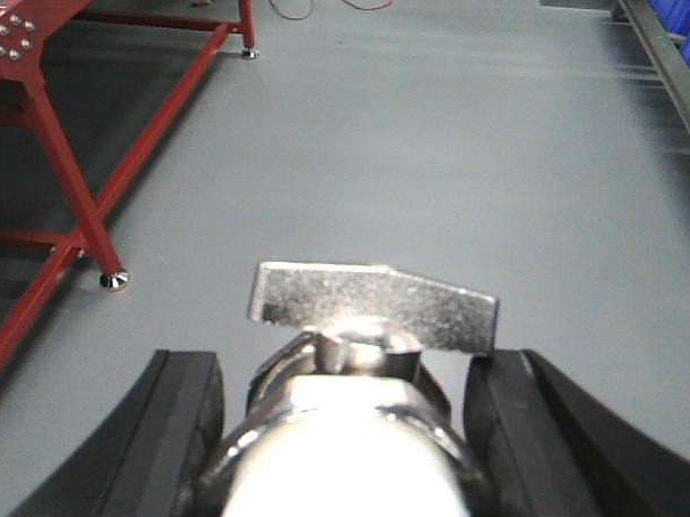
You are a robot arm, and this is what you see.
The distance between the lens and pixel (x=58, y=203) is 1.74 m.
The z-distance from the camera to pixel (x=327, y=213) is 1.72 m.
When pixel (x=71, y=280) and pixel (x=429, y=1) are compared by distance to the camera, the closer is pixel (x=71, y=280).
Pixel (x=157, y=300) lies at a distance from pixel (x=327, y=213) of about 0.55 m.
